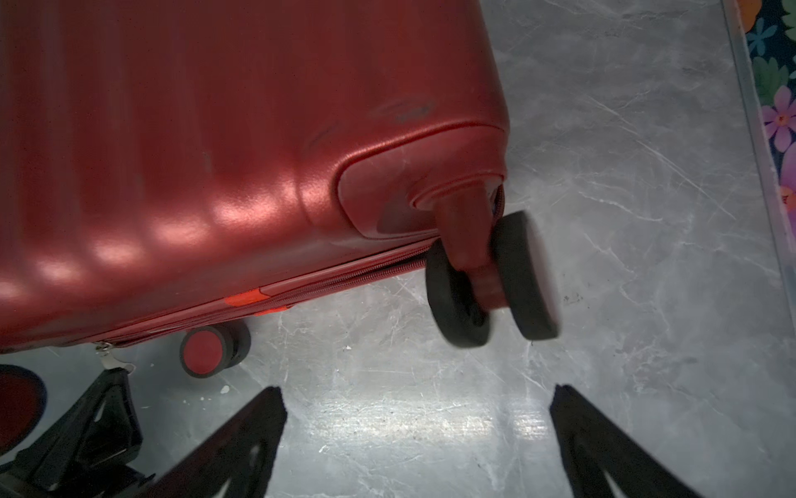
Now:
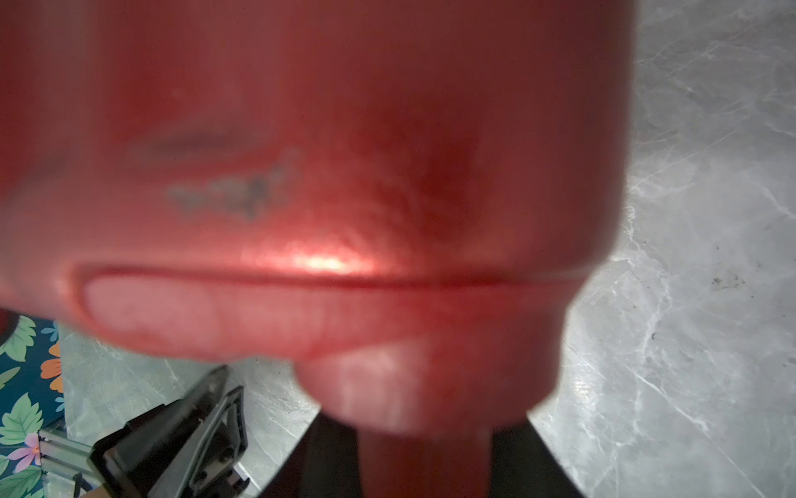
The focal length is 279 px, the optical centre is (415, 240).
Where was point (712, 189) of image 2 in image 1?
[555, 234]
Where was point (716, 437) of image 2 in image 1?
hidden
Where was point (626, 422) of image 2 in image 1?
[522, 416]
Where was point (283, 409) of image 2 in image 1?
hidden
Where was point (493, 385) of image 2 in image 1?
moved
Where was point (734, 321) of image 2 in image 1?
[581, 326]
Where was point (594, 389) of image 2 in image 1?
[497, 391]
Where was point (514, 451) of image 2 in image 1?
on the gripper
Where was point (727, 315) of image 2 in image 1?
[576, 322]
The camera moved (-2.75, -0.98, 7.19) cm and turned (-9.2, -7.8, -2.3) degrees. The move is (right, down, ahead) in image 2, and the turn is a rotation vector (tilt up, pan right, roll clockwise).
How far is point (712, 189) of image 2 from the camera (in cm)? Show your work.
Match in image 1: (555, 234)
Lens distortion: small
Corrected for the turn = (555, 234) rotated by (9.2, 7.8, 2.3) degrees = (610, 193)
Disparity in x = 610 - 712 = -102 px
Pixels from centre = 610 - 415 = 195 px
Depth = (focal length × move right - pixels from centre × move ahead) / disparity = (279 × (-2.75) - 195 × 7.19) / (-102) = (-767.25 - 1402.05) / (-102) = -2169.3 / (-102) = 21.3 cm
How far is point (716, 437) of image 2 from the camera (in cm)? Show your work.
Match in image 1: hidden, so can't triangulate
Depth ≈ 21.3 cm
